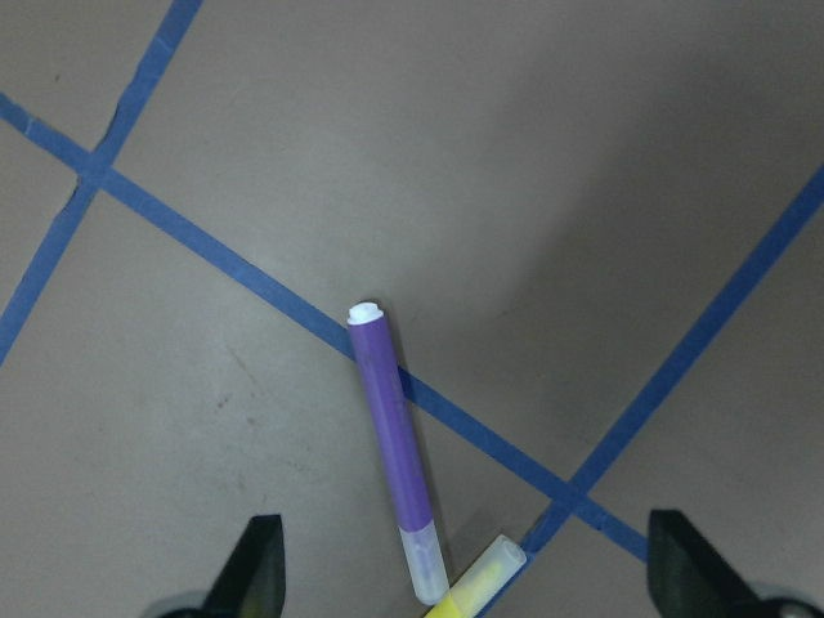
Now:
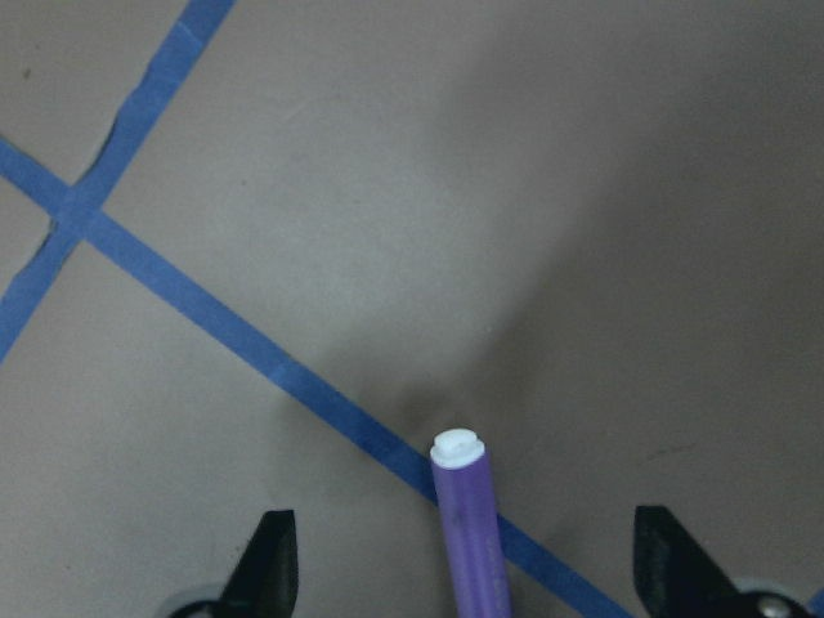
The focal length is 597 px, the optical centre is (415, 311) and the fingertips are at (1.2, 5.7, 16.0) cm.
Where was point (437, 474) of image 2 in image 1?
[351, 331]
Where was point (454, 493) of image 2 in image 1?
[365, 342]
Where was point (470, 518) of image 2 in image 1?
[377, 360]
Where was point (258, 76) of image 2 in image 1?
[211, 69]
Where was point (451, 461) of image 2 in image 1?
[359, 321]
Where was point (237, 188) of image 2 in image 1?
[203, 146]
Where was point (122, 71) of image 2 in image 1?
[120, 72]
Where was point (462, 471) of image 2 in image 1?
[368, 327]
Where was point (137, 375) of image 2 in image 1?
[141, 282]
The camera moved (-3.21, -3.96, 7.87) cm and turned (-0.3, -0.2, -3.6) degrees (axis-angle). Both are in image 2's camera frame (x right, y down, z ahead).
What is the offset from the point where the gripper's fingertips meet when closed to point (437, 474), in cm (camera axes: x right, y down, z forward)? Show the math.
Match in image 1: (351, 331)
Lens distortion: small
Without the rotation = (351, 331) rotated by (0.3, 0.2, 3.6) degrees = (352, 324)
Parallax in y = 324 − 474 = -150 px
Pixels from centre = 324 − 311 = 13 px
Depth = (focal length × move down − pixels from centre × move ahead) / parallax = (597 × (-3.96) − 13 × 7.87) / (-150) = (-2364.12 − 102.31) / (-150) = -2466.43 / (-150) = 16.4 cm
Right of the camera = (x − centre x) × depth / focal length = (437 − 415) × 16.4 / 597 = 0.6 cm
Down from the camera = (y − centre y) × depth / focal length = (474 − 311) × 16.4 / 597 = 4.5 cm
Offset = (right, down, depth) − fingertips = (0.6, 4.5, 16.4) − (1.2, 5.7, 16.0) = (-0.6, -1.2, 0.4) cm
If I closed now, would that point be between the fingertips? maybe
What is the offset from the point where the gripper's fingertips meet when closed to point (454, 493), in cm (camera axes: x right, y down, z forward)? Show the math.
Match in image 1: (365, 342)
Lens distortion: small
Without the rotation = (365, 342) rotated by (0.3, 0.2, 3.6) degrees = (365, 336)
Parallax in y = 336 − 493 = -157 px
Pixels from centre = 336 − 311 = 25 px
Depth = (focal length × move down − pixels from centre × move ahead) / parallax = (597 × (-3.96) − 25 × 7.87) / (-157) = (-2364.12 − 196.75) / (-157) = -2560.87 / (-157) = 16.3 cm
Right of the camera = (x − centre x) × depth / focal length = (454 − 415) × 16.3 / 597 = 1.1 cm
Down from the camera = (y − centre y) × depth / focal length = (493 − 311) × 16.3 / 597 = 5.0 cm
Offset = (right, down, depth) − fingertips = (1.1, 5.0, 16.3) − (1.2, 5.7, 16.0) = (-0.1, -0.7, 0.3) cm
If I closed now, would that point be between the fingertips? yes
